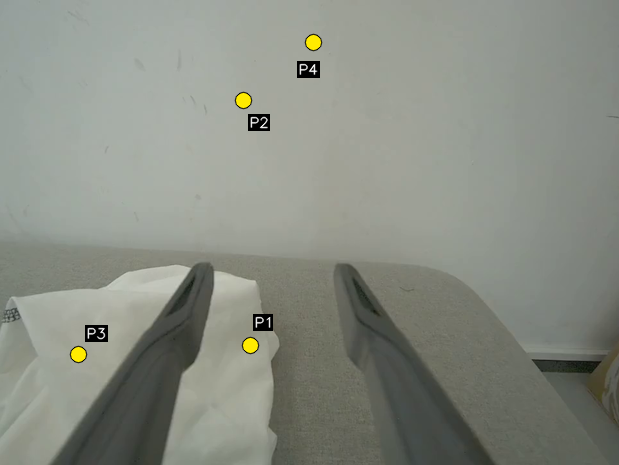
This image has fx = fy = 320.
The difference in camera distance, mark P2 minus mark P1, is 23.1 centimetres.
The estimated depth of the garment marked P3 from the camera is 17.0 centimetres.
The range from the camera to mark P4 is 44.4 centimetres.
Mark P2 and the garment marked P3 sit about 41.3 centimetres from each other.
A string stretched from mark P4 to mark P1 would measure 41.0 centimetres.
